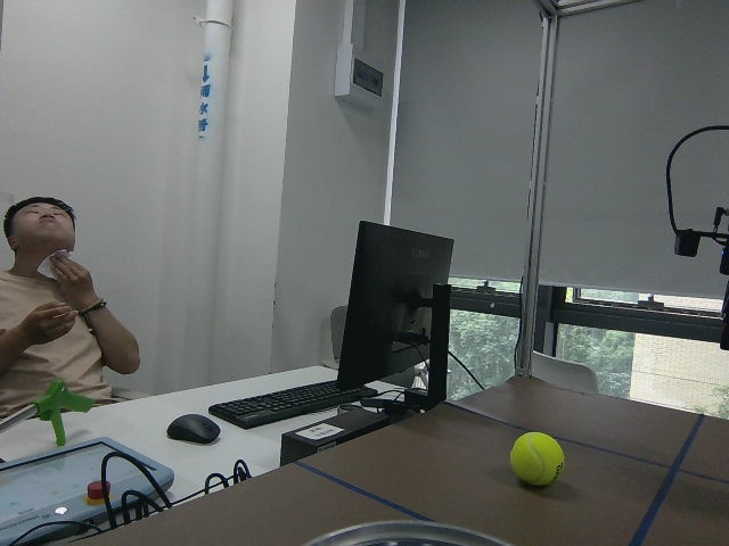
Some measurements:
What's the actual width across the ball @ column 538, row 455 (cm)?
6.7 cm
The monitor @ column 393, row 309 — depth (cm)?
110.4 cm
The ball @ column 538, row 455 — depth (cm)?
67.7 cm
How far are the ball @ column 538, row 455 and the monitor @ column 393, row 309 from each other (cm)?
48.3 cm
